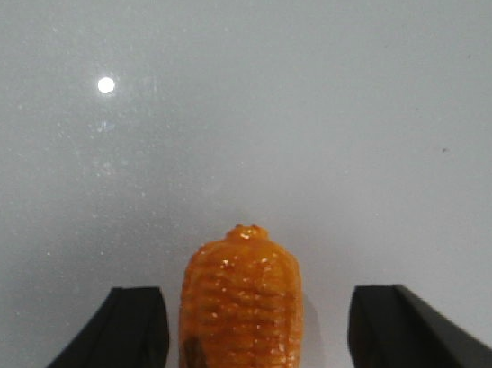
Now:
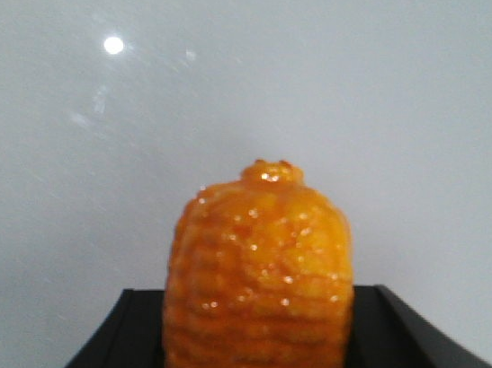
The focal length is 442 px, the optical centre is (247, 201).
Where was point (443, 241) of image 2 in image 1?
[361, 191]
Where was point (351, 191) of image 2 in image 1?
[282, 155]
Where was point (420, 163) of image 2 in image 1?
[338, 129]
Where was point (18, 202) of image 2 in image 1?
[6, 178]
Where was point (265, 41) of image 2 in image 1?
[206, 40]
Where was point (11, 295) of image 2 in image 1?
[2, 253]
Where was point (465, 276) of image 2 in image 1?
[380, 217]
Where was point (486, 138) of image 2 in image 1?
[391, 107]
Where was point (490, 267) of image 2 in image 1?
[401, 209]
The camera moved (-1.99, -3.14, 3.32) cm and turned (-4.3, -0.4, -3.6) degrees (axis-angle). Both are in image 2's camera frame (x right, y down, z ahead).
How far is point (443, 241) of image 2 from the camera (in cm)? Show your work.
Match in image 1: (361, 191)
Lens distortion: small
With the camera's turn undone = (361, 191) rotated by (4.3, 0.4, 3.6) degrees = (366, 165)
Disparity in x = 366 - 443 = -77 px
Pixels from centre = 366 - 247 = 119 px
Depth = (focal length · move right - pixels from centre · move ahead) / disparity = (442 · (-1.99) - 119 · 3.32) / (-77) = (-879.58 - 395.08) / (-77) = -1274.66 / (-77) = 16.6 cm
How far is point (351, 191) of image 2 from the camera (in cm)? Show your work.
Match in image 1: (282, 155)
Lens distortion: small
With the camera's turn undone = (282, 155) rotated by (4.3, 0.4, 3.6) degrees = (289, 124)
Disparity in y = 124 - 191 = -67 px
Pixels from centre = 124 - 201 = -77 px
Depth = (focal length · move down - pixels from centre · move ahead) / disparity = (442 · (-3.14) - (-77) · 3.32) / (-67) = (-1387.88 - (-255.64)) / (-67) = -1132.24 / (-67) = 16.9 cm
